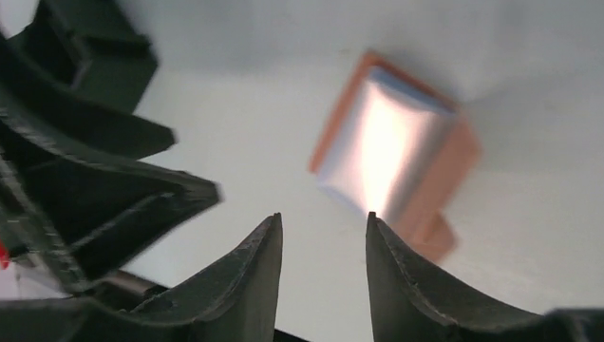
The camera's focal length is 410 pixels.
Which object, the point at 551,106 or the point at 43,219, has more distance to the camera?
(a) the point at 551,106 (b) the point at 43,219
a
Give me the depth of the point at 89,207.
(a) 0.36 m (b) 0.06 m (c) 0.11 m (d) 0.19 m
d
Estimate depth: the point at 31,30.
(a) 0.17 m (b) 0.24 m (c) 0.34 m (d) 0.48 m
d
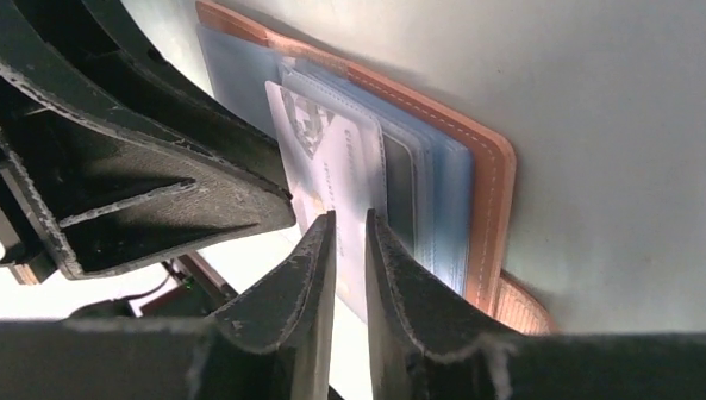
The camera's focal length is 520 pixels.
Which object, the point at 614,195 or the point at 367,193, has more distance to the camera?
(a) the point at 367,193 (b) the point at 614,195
a
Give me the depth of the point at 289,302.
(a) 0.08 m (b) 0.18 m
a
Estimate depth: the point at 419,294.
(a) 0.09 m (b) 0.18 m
a
